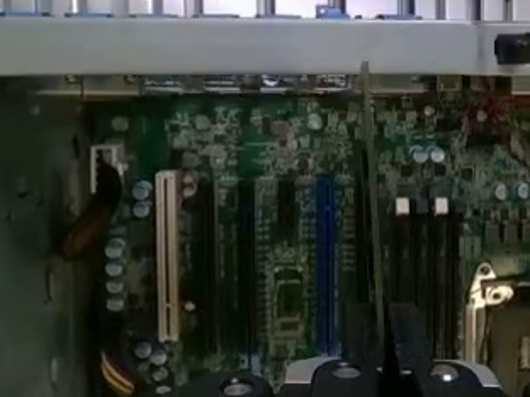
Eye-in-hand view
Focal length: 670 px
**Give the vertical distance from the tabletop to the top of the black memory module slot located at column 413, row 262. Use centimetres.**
2.7

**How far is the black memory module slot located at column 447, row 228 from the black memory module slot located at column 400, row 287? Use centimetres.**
4.1

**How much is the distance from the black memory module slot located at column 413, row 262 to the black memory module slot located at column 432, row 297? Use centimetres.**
2.2

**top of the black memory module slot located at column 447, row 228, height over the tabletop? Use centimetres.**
2.9

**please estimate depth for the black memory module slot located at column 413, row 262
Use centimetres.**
36.4

